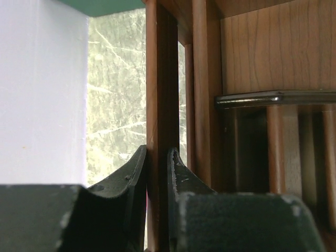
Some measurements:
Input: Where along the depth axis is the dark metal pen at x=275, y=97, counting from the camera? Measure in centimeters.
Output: 12.4
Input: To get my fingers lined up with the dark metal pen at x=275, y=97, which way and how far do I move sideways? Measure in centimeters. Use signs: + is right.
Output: +7.2
